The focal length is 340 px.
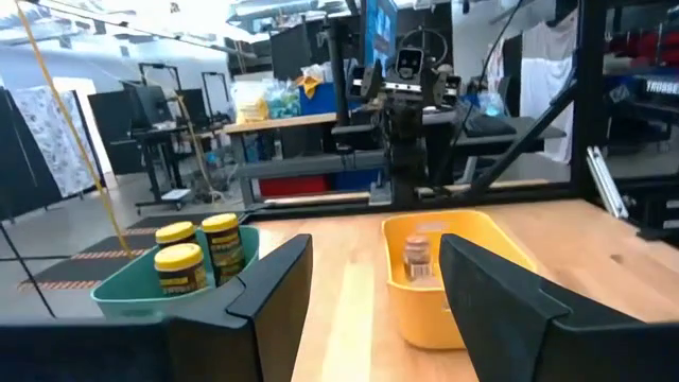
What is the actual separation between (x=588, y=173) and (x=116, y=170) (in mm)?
5385

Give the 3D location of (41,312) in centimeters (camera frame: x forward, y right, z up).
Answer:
(218.3, -192.8, -75.8)

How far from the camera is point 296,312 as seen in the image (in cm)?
8.6

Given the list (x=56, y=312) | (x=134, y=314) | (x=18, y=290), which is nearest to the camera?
(x=134, y=314)

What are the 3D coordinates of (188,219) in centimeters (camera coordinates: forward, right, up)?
(364.1, -163.6, -26.2)

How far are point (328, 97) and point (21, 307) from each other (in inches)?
97.84

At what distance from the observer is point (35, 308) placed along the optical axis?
223.7 cm

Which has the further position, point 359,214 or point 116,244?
point 116,244

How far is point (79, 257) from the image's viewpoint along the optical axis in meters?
3.010

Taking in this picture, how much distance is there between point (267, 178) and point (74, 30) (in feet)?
13.614

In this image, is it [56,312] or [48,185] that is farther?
[48,185]

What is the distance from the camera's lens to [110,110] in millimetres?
4450

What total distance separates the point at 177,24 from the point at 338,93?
449.7cm

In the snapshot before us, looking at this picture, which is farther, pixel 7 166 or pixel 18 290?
pixel 7 166

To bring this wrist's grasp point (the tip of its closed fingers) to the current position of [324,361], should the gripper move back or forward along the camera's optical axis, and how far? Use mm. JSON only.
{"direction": "forward", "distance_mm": 240}

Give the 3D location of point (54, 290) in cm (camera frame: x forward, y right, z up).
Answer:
(244.6, -207.0, -68.9)

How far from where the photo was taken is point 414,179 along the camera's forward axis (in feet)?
2.452

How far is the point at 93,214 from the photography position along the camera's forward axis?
431.4 cm

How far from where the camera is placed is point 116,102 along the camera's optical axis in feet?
14.430

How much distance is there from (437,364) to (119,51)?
5.749 m

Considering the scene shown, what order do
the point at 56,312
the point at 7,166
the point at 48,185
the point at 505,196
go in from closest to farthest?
the point at 505,196
the point at 56,312
the point at 7,166
the point at 48,185

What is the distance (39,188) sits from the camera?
4.667 m

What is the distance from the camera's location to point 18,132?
4502 mm

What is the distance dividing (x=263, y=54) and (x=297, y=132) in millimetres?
2911

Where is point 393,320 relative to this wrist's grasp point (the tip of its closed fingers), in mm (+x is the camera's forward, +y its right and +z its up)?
(290, 49, -128)

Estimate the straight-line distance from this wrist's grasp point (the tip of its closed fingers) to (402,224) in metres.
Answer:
0.395

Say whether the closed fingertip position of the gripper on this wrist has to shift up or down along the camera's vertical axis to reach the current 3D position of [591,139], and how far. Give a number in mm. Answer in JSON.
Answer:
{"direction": "up", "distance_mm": 128}
